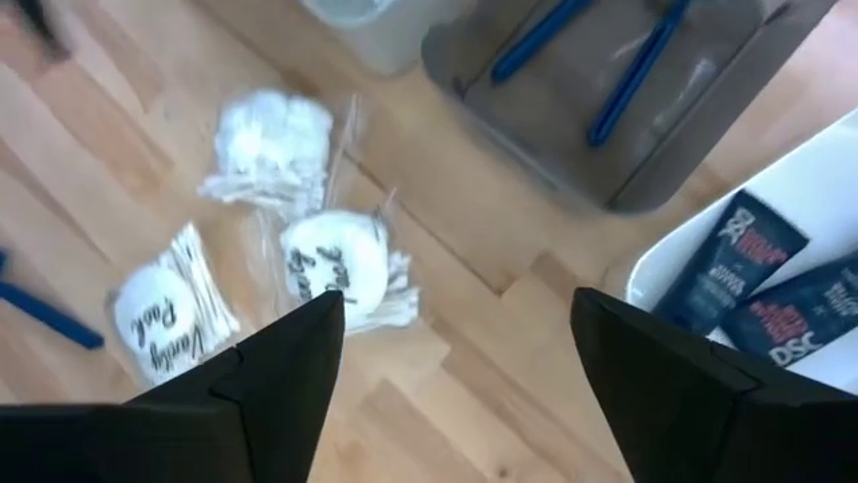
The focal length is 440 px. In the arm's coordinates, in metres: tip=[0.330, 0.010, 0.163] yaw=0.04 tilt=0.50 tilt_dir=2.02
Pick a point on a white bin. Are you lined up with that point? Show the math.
White bin: at (806, 185)
Where the gripper would land: (500, 294)
Gap right in the picture ≈ 0.177 m
Gap up in the picture ≈ 0.064 m
Picture right, in the arm's axes = (cos(yaw), sin(yaw)) = (cos(0.04), sin(0.04)) = (0.999, 0.040)
Picture up, in the arm's axes = (-sin(yaw), cos(yaw)) = (-0.040, 0.999)
Move = gap right × picture right + gap up × picture up = 0.177 × (0.999, 0.040) + 0.064 × (-0.040, 0.999) = (0.174, 0.071) m
Target = tip + move = (0.330, 0.010) + (0.174, 0.071) = (0.504, 0.081) m
Length of the move = √(0.174² + 0.071²) = 0.188 m
Lined up (within 0.02 m)? 0.188 ≥ 0.02, so no
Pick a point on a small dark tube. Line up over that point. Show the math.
Small dark tube: at (752, 242)
Where the gripper would land: (500, 294)
Gap right in the picture ≈ 0.141 m
Gap up in the picture ≈ 0.030 m
Picture right, in the arm's axes = (cos(yaw), sin(yaw)) = (cos(0.04), sin(0.04)) = (0.999, 0.040)
Picture up, in the arm's axes = (-sin(yaw), cos(yaw)) = (-0.040, 0.999)
Move = gap right × picture right + gap up × picture up = 0.141 × (0.999, 0.040) + 0.030 × (-0.040, 0.999) = (0.140, 0.036) m
Target = tip + move = (0.330, 0.010) + (0.140, 0.036) = (0.470, 0.046) m
Length of the move = √(0.140² + 0.036²) = 0.145 m
Lined up before the move (within 0.02 m)? 0.145 ≥ 0.02, so no
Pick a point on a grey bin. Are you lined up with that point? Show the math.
Grey bin: at (738, 39)
Where the gripper would land: (500, 294)
Gap right in the picture ≈ 0.146 m
Gap up in the picture ≈ 0.156 m
Picture right, in the arm's axes = (cos(yaw), sin(yaw)) = (cos(0.04), sin(0.04)) = (0.999, 0.040)
Picture up, in the arm's axes = (-sin(yaw), cos(yaw)) = (-0.040, 0.999)
Move = gap right × picture right + gap up × picture up = 0.146 × (0.999, 0.040) + 0.156 × (-0.040, 0.999) = (0.140, 0.162) m
Target = tip + move = (0.330, 0.010) + (0.140, 0.162) = (0.470, 0.172) m
Length of the move = √(0.140² + 0.162²) = 0.214 m
Lined up (within 0.02 m)? 0.214 ≥ 0.02, so no
